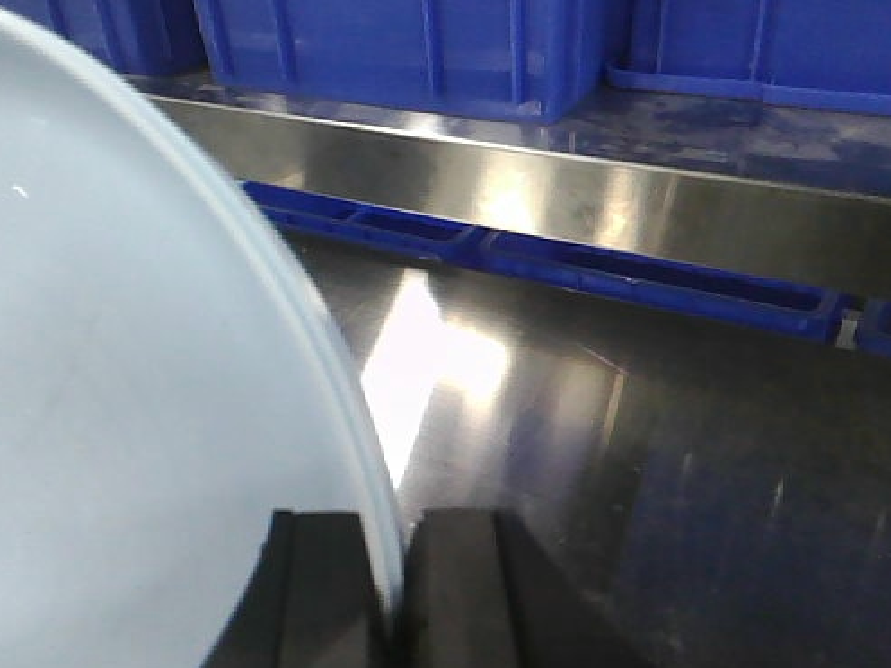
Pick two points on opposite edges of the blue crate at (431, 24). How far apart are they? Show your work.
True size ≈ 32.4 cm
Endpoints: (202, 24), (627, 24)
Size in the image = 627 - 202 = 425 px
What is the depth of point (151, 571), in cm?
15.3
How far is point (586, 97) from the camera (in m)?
0.615
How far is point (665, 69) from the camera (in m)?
0.617
